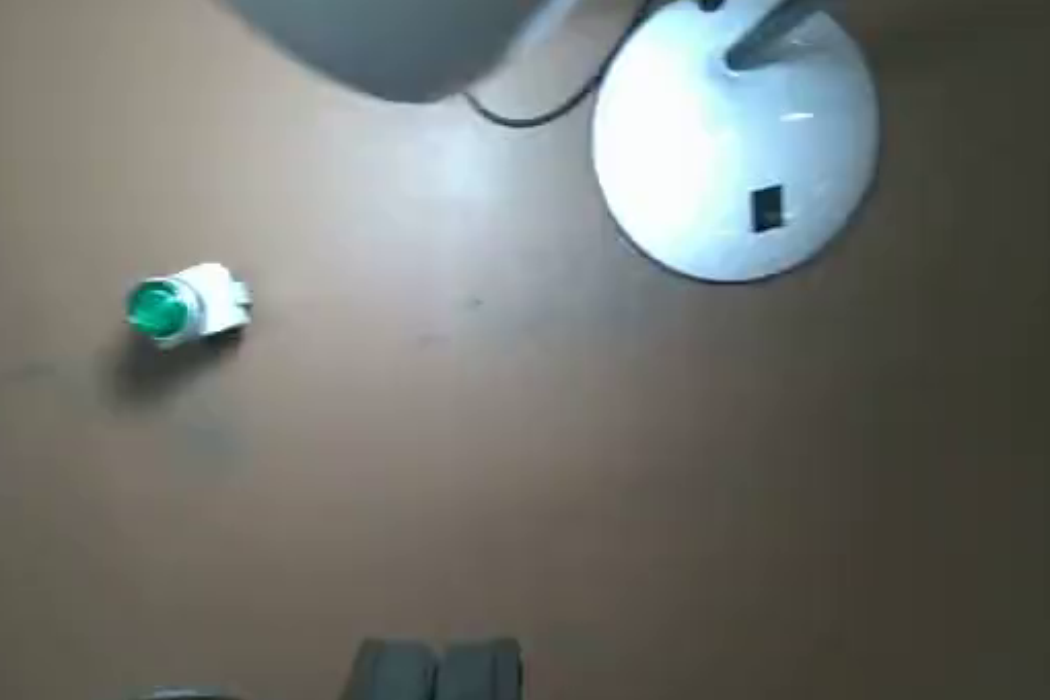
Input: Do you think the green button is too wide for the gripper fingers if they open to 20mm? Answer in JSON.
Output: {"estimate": true}
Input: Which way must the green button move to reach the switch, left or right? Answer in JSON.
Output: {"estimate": "right"}
